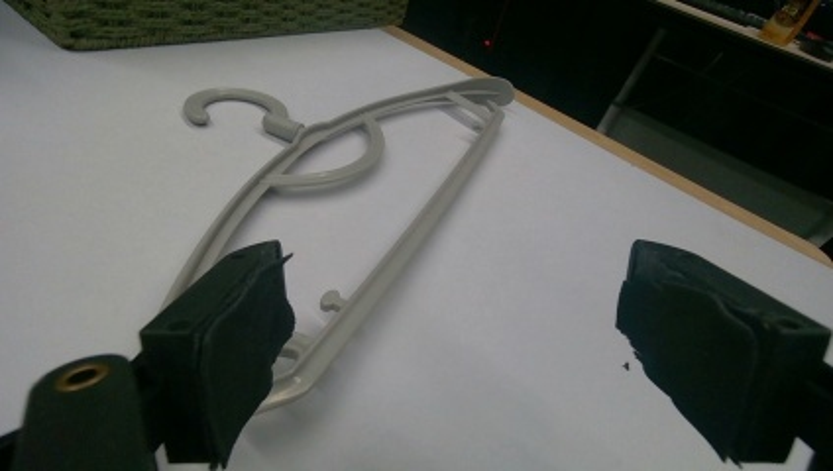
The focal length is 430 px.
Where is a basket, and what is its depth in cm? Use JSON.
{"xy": [87, 24], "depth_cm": 29.0}
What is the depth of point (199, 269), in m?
0.18
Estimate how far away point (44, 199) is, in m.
0.19
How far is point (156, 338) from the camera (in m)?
0.06
